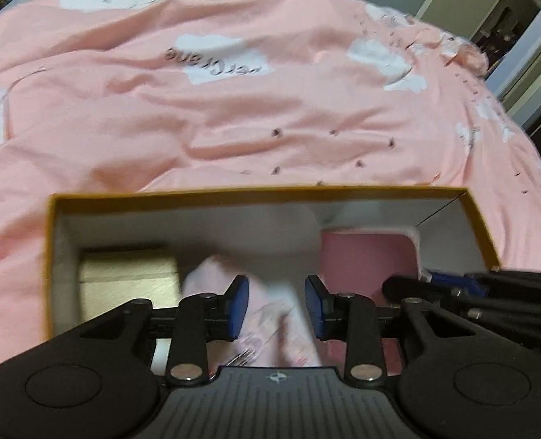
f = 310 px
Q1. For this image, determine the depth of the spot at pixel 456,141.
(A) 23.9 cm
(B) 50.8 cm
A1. (B)

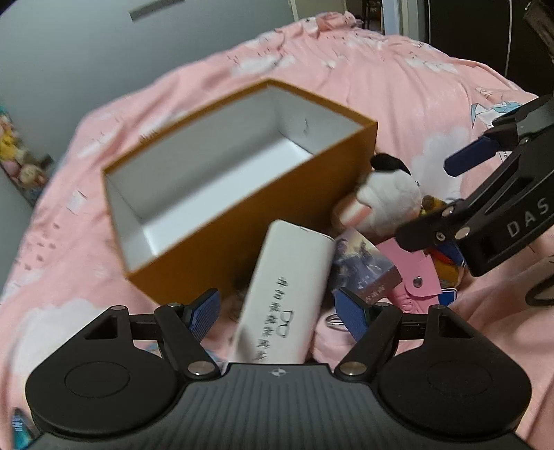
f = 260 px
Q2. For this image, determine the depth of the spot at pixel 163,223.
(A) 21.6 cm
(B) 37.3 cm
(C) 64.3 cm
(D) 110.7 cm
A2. (B)

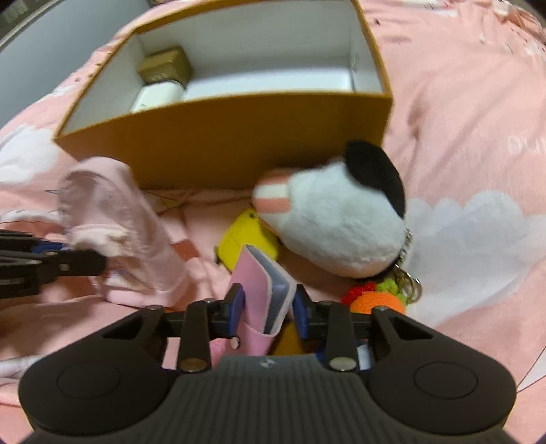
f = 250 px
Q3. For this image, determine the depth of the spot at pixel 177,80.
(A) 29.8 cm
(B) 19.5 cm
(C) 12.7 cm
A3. (A)

